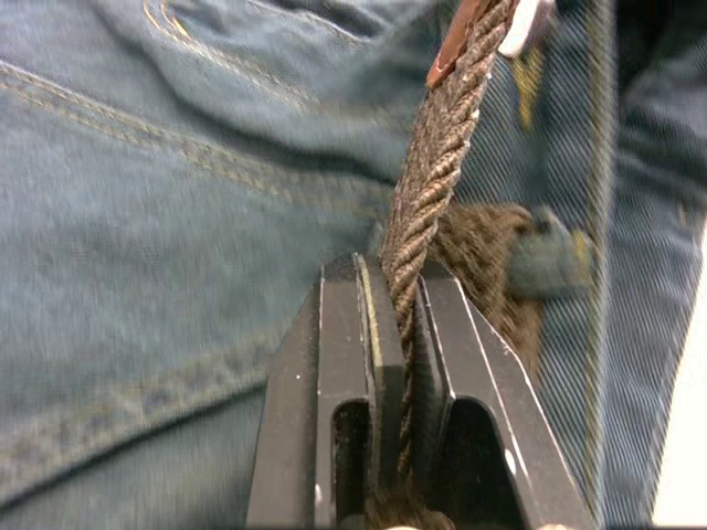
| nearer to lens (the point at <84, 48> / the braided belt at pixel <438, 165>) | the braided belt at pixel <438, 165> |
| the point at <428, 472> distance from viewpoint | 6 cm |
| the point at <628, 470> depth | 11 cm |
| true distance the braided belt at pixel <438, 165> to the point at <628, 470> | 9 cm |
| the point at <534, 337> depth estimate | 10 cm |
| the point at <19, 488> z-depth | 10 cm |
